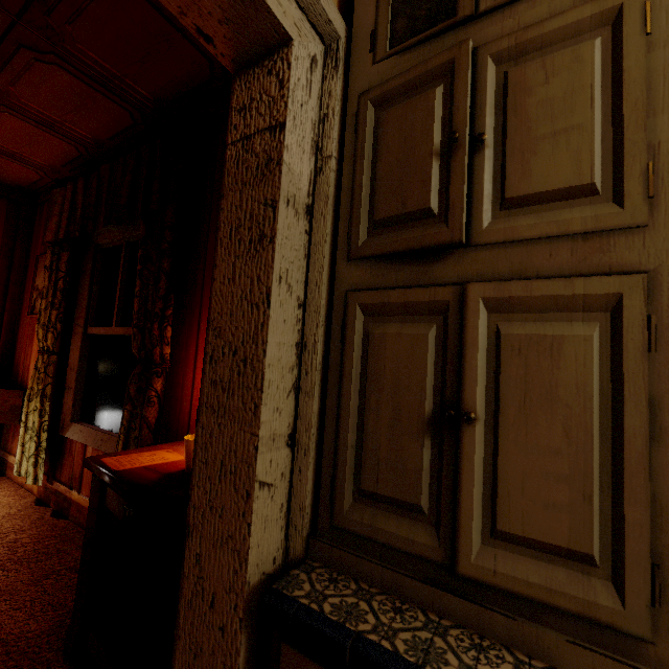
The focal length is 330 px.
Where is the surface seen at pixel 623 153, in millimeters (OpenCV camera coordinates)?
(529, -332, 612)

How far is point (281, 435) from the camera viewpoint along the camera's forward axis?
0.83 meters

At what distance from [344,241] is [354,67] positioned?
52 cm

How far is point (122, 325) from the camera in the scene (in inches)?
99.0

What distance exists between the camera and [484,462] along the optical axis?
673mm

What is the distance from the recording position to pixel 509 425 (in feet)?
2.12

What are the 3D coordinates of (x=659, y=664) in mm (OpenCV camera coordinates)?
(507, 516, 523)

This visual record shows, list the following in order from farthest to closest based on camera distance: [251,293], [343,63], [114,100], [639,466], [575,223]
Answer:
[114,100]
[343,63]
[251,293]
[575,223]
[639,466]

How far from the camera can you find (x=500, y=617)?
62 centimetres

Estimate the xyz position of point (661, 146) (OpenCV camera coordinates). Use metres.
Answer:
(0.58, -0.33, 0.59)

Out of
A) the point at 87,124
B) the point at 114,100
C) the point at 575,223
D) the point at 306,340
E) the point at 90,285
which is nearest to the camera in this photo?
the point at 575,223

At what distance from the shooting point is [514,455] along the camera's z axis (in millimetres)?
636

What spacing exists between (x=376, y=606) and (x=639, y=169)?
0.98 m

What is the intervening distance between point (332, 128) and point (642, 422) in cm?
98

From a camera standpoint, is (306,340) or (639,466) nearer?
(639,466)

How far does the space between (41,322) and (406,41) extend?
3351 millimetres

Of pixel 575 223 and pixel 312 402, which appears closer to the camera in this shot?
pixel 575 223

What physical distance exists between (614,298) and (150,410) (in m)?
2.06

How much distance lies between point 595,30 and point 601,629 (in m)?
1.11

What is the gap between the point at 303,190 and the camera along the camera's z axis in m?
0.90

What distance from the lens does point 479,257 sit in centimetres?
73

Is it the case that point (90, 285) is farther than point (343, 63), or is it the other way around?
point (90, 285)

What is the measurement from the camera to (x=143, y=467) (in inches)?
54.5
